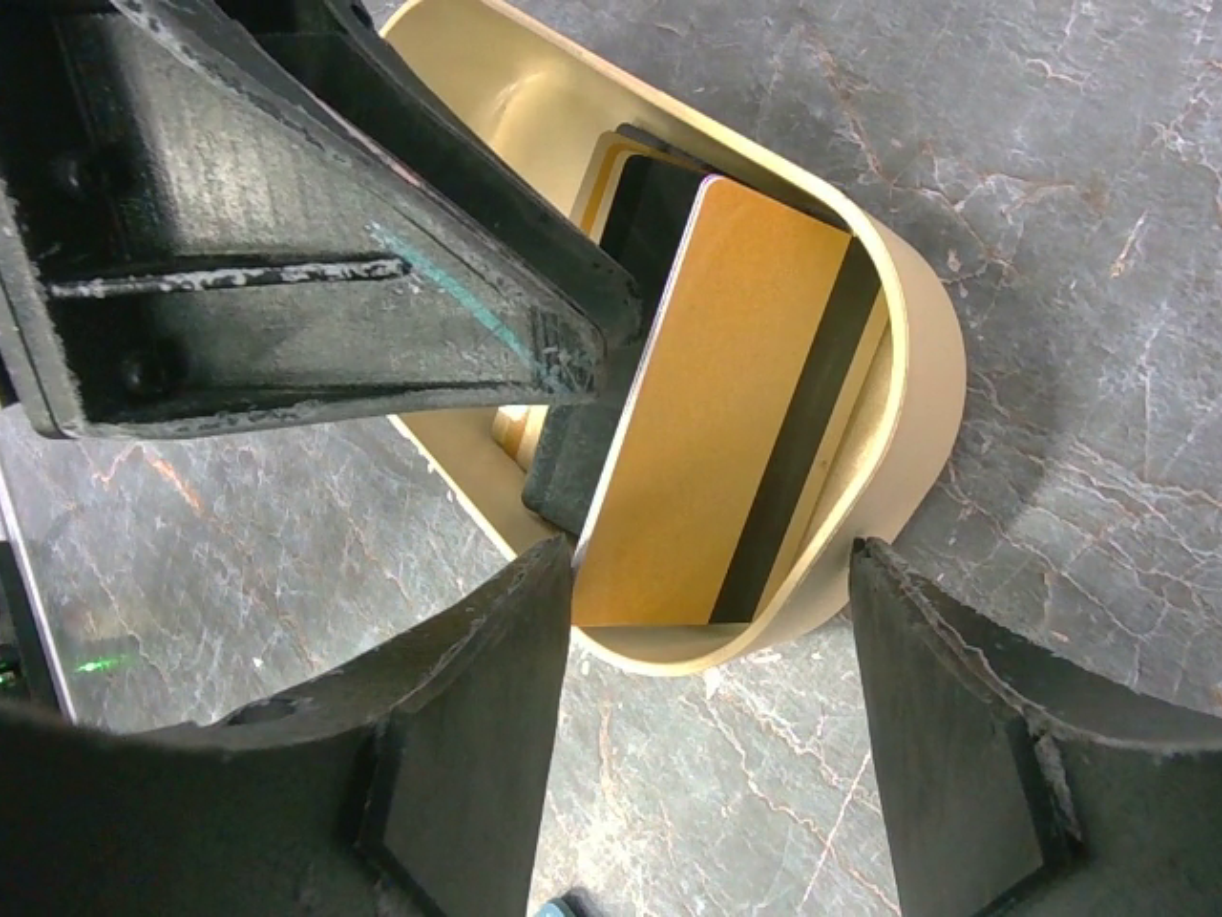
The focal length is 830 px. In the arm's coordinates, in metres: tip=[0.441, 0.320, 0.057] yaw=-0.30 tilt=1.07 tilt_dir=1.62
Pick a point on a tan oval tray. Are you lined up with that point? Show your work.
Tan oval tray: at (541, 96)
Going straight down, the gripper lands at: (783, 550)
Error right in the image ≈ -0.085 m
Error up in the image ≈ 0.131 m
Image right, in the arm's axes = (cos(yaw), sin(yaw)) = (cos(-0.30), sin(-0.30)) = (0.955, -0.296)
Image up, in the arm's axes = (-sin(yaw), cos(yaw)) = (0.296, 0.955)
Move = error right * image right + error up * image up = -0.085 * (0.955, -0.296) + 0.131 * (0.296, 0.955) = (-0.042, 0.150) m
Target = tip + move = (0.441, 0.320) + (-0.042, 0.150) = (0.399, 0.470) m
Length of the move = sqrt((-0.042)^2 + 0.150^2) = 0.156 m
Lined up (within 0.02 m)? 0.156 >= 0.02, so no
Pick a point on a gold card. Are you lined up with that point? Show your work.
Gold card: at (772, 316)
Going straight down, the gripper lands at: (783, 550)
Error right in the image ≈ 0.008 m
Error up in the image ≈ 0.044 m
Image right, in the arm's axes = (cos(yaw), sin(yaw)) = (cos(-0.30), sin(-0.30)) = (0.955, -0.296)
Image up, in the arm's axes = (-sin(yaw), cos(yaw)) = (0.296, 0.955)
Move = error right * image right + error up * image up = 0.008 * (0.955, -0.296) + 0.044 * (0.296, 0.955) = (0.021, 0.040) m
Target = tip + move = (0.441, 0.320) + (0.021, 0.040) = (0.462, 0.360) m
Length of the move = sqrt(0.021^2 + 0.040^2) = 0.045 m
Lined up (within 0.02 m)? 0.045 >= 0.02, so no
